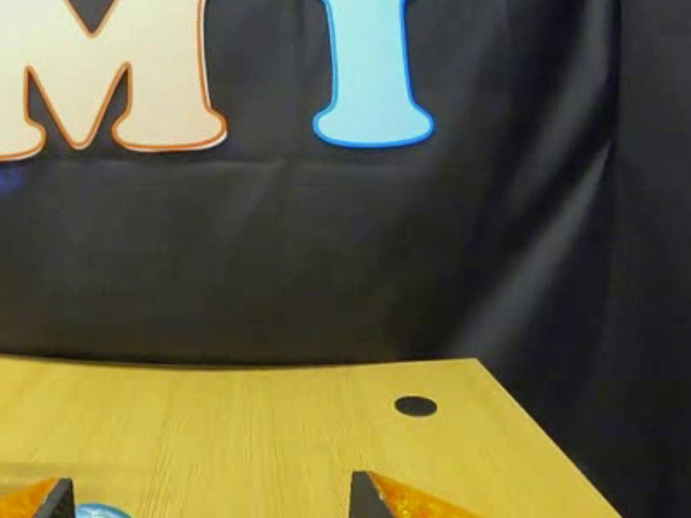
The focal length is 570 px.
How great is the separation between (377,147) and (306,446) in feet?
1.509

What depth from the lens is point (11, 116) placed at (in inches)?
24.87

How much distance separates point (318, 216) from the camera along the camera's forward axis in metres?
0.771

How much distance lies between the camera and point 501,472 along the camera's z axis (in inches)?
22.18

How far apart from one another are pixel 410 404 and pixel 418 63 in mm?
540

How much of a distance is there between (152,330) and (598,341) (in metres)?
0.777

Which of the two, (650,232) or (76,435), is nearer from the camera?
(76,435)

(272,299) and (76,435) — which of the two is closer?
(76,435)

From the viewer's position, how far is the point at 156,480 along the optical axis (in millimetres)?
503

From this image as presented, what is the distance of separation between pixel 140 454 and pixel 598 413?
0.809 m

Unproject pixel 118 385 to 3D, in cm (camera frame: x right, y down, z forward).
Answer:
(-30.2, 20.1, 69.0)

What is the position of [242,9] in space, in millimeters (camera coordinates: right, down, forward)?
(-127, -398, 696)

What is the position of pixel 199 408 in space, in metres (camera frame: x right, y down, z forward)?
(-0.178, 0.218, 0.663)

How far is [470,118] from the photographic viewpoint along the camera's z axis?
790 millimetres

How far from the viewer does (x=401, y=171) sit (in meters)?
0.785

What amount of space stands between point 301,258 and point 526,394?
0.515 m

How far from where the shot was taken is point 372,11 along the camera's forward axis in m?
0.732

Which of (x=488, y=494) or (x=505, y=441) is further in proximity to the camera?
(x=505, y=441)

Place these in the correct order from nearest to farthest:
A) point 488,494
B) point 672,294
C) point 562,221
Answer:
point 488,494 → point 672,294 → point 562,221

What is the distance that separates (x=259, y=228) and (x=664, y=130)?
0.668 m

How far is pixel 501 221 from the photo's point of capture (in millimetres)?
850

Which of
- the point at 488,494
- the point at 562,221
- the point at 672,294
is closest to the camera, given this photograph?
the point at 488,494

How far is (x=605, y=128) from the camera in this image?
85.6 cm
